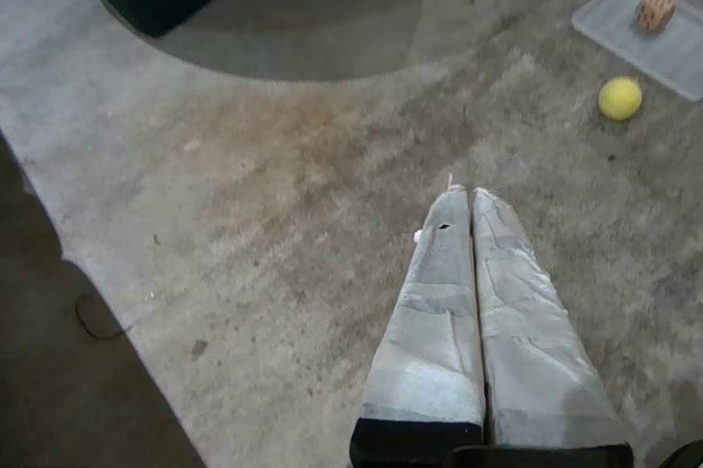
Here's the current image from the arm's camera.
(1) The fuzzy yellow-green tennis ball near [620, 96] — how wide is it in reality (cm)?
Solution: Approximately 6.8 cm.
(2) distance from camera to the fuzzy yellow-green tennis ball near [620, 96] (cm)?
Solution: 79.4 cm.
